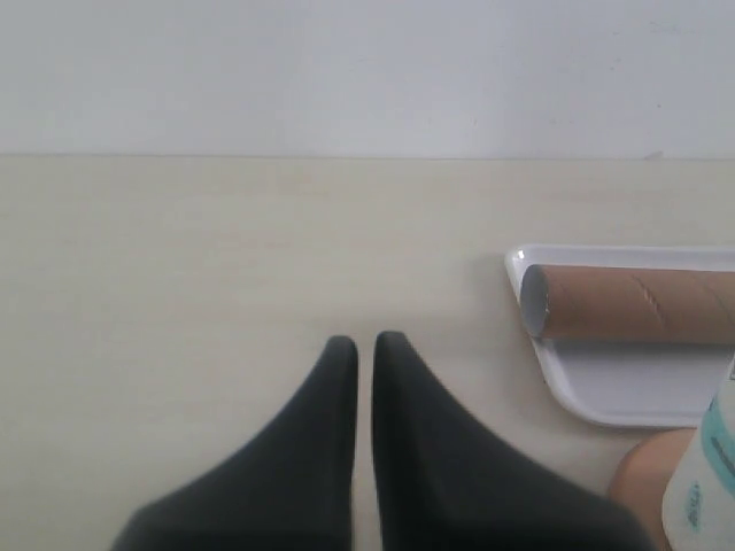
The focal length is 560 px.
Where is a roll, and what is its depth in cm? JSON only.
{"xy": [636, 304], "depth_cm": 37.5}
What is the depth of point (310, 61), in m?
0.619
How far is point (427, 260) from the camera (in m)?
0.497
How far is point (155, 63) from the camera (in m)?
0.618
